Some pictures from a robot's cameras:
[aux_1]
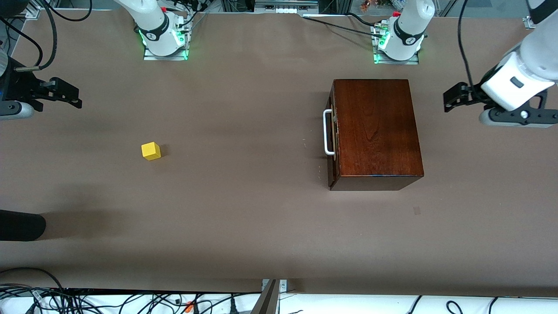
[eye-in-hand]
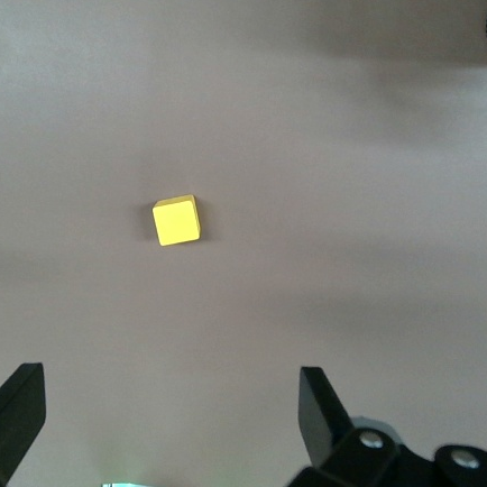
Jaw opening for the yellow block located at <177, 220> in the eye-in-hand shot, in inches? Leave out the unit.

2.1

